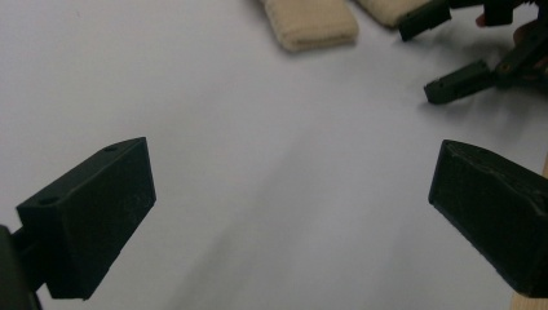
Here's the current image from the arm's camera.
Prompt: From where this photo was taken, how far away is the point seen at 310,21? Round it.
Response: ~0.23 m

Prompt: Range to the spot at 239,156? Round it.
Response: ~0.18 m

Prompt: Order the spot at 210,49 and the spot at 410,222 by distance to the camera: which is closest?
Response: the spot at 410,222

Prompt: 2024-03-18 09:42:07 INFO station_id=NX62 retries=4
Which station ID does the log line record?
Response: NX62

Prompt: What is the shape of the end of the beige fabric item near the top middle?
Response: Roughly rectangular with rounded corners

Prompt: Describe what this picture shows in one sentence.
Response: A robot gripper's two dark jaws are over a plain white surface, with beige fabric items at the top edge and another dark gripper at the upper right.

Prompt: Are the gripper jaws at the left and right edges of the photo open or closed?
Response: They are open, with a wide gap between them.

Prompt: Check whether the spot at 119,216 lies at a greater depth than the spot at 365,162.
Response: no

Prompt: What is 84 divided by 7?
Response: 12

